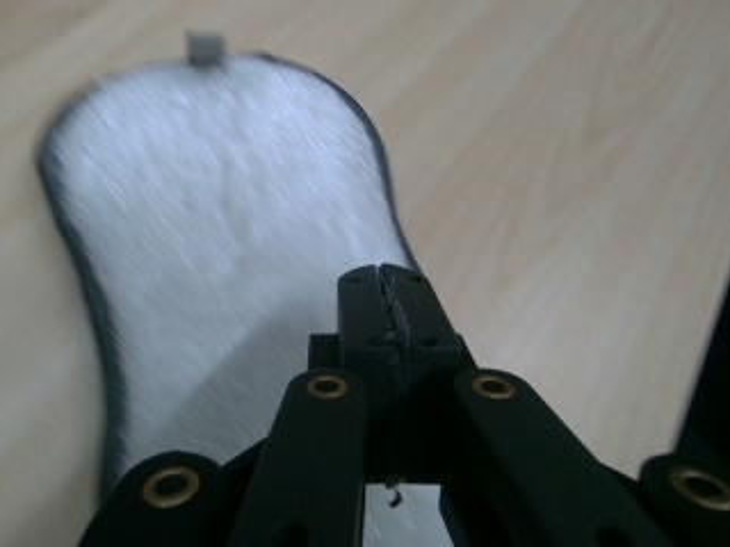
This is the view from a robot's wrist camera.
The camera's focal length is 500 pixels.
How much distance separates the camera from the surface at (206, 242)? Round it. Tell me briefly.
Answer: 14 cm or so.
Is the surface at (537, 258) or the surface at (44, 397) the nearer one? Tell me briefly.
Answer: The surface at (44, 397) is in front.
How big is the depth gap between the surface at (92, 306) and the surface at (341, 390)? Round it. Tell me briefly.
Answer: 6 cm farther.
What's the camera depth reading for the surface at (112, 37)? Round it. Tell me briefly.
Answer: The surface at (112, 37) sits about 16 cm away.
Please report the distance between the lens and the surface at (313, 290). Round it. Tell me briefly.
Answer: Roughly 13 cm from the viewpoint.
